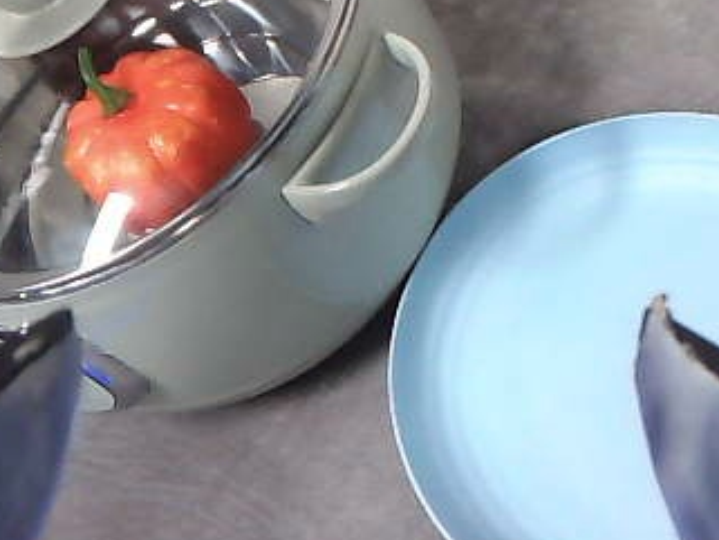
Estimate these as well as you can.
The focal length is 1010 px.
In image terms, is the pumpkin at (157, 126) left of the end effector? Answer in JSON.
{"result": true}
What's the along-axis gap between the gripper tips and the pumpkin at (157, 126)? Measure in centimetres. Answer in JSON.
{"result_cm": 27}
